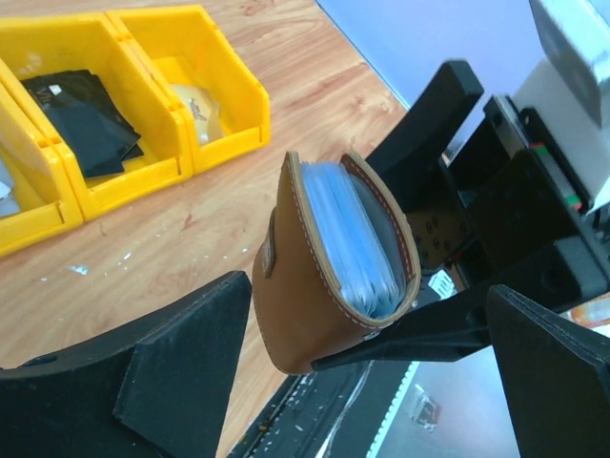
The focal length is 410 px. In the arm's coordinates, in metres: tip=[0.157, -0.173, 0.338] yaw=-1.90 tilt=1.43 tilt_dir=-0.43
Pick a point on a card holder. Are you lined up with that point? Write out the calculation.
Card holder: at (335, 267)
Where the gripper would land, going straight down: (364, 284)
Error right in the picture ~ -0.019 m
Error up in the picture ~ -0.002 m
Picture right, in the arm's axes = (cos(yaw), sin(yaw)) = (cos(-1.90), sin(-1.90)) = (-0.323, -0.946)
Picture up, in the arm's axes = (-sin(yaw), cos(yaw)) = (0.946, -0.323)
Move = error right * picture right + error up * picture up = -0.019 * (-0.323, -0.946) + (-0.002) * (0.946, -0.323) = (0.004, 0.019) m
Target = tip + move = (0.157, -0.173) + (0.004, 0.019) = (0.161, -0.154) m
Distance to move = sqrt(0.004**2 + 0.019**2) = 0.019 m
Lined up (within 0.02 m)? 0.019 < 0.02, so yes
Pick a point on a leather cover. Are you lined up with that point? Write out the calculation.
Leather cover: at (313, 326)
Where the gripper would land, going straight down: (364, 284)
Error right in the picture ~ -0.008 m
Error up in the picture ~ -0.012 m
Picture right, in the arm's axes = (cos(yaw), sin(yaw)) = (cos(-1.90), sin(-1.90)) = (-0.323, -0.946)
Picture up, in the arm's axes = (-sin(yaw), cos(yaw)) = (0.946, -0.323)
Move = error right * picture right + error up * picture up = -0.008 * (-0.323, -0.946) + (-0.012) * (0.946, -0.323) = (-0.009, 0.011) m
Target = tip + move = (0.157, -0.173) + (-0.009, 0.011) = (0.148, -0.162) m
Distance to move = sqrt((-0.009)**2 + 0.011**2) = 0.014 m
Lined up (within 0.02 m)? 0.014 < 0.02, so yes
